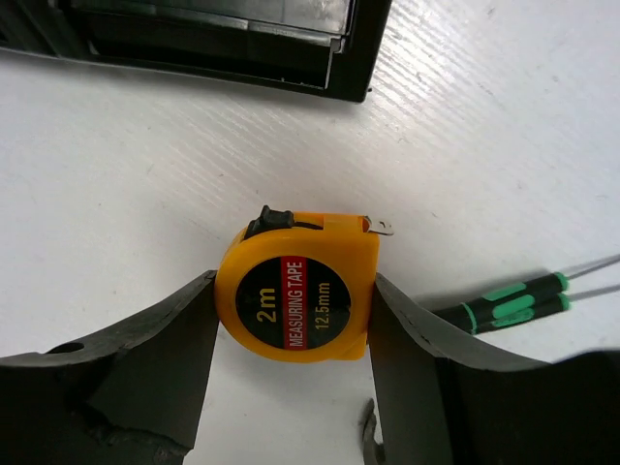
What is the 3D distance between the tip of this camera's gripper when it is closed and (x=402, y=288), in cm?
7.5

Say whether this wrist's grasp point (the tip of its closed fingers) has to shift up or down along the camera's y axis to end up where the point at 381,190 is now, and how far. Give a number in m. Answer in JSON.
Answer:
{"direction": "up", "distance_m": 0.040}

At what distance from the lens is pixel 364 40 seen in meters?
0.119

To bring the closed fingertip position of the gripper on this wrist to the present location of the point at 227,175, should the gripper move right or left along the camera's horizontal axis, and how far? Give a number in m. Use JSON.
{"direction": "left", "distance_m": 0.035}

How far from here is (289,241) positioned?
125 mm

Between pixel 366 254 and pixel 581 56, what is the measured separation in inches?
5.21

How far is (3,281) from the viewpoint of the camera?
216 millimetres

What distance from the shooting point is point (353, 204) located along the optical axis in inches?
7.38

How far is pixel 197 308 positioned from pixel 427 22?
5.84 inches

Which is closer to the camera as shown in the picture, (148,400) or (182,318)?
(148,400)

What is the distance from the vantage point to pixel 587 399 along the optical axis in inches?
1.40

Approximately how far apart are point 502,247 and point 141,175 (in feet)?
0.606

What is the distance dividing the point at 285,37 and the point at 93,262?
6.30 inches

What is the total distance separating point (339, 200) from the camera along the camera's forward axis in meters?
0.187

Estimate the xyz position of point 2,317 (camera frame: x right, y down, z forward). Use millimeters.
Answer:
(-184, 47, 224)

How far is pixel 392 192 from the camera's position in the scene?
0.184 m

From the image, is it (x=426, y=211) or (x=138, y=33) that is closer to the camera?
(x=138, y=33)

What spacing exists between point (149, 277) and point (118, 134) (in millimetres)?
77

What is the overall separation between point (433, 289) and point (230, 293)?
0.114 m

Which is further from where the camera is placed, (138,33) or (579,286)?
(579,286)

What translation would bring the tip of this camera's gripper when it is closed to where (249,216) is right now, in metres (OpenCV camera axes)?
(-0.025, -0.028, 0.044)

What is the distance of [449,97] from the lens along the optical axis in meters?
0.169

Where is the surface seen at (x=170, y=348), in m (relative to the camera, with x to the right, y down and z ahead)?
(-0.034, 0.027, 0.092)

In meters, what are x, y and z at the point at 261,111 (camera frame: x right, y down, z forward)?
(-0.023, -0.059, 0.177)

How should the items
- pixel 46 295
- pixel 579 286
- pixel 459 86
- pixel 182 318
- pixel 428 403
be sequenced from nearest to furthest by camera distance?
pixel 428 403
pixel 182 318
pixel 459 86
pixel 579 286
pixel 46 295

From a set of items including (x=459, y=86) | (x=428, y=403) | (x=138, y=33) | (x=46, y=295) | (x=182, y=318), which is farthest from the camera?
(x=46, y=295)

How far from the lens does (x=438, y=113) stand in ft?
0.563
